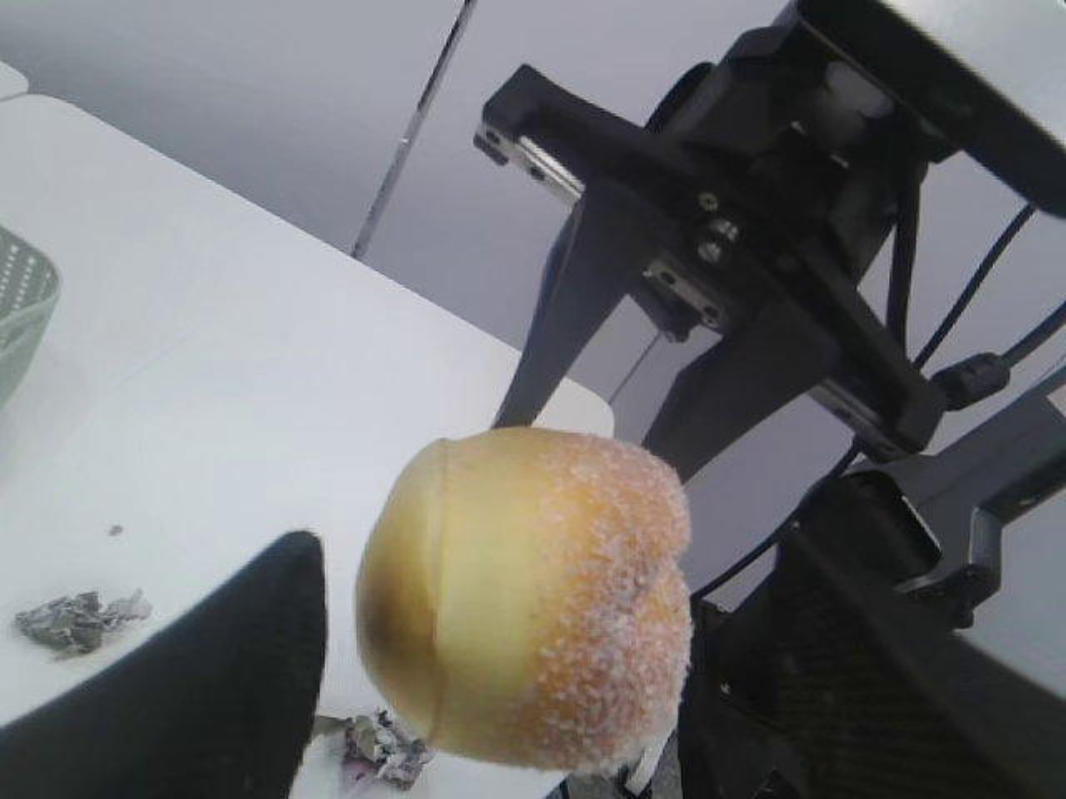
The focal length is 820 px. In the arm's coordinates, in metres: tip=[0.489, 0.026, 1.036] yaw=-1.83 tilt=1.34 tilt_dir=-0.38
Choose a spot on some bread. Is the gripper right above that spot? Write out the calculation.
Bread: pixel (523, 595)
Where the gripper would land: (550, 588)
Gap right in the picture ≈ -0.009 m
Gap up in the picture ≈ -0.011 m
Picture right, in the arm's axes = (cos(yaw), sin(yaw)) = (cos(-1.83), sin(-1.83)) = (-0.256, -0.967)
Picture up, in the arm's axes = (-sin(yaw), cos(yaw)) = (0.967, -0.256)
Move = gap right × picture right + gap up × picture up = -0.009 × (-0.256, -0.967) + (-0.011) × (0.967, -0.256) = (-0.008, 0.012) m
Goal = tip + move = (0.489, 0.026) + (-0.008, 0.012) = (0.481, 0.038) m
Length of the move = √((-0.008)² + 0.012²) = 0.014 m
Lined up (within 0.02 m)? 0.014 < 0.02, so yes
